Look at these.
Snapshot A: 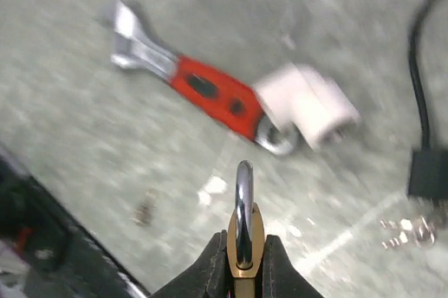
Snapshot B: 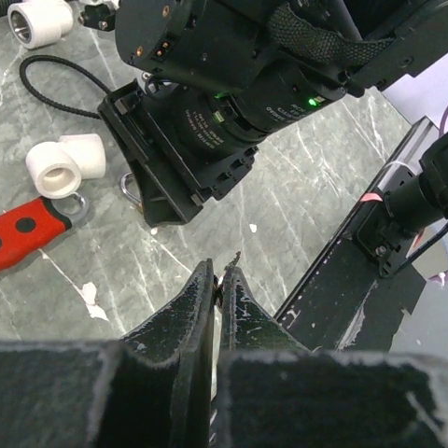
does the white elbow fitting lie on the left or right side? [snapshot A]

Right

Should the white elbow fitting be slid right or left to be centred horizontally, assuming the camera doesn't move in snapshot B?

Right

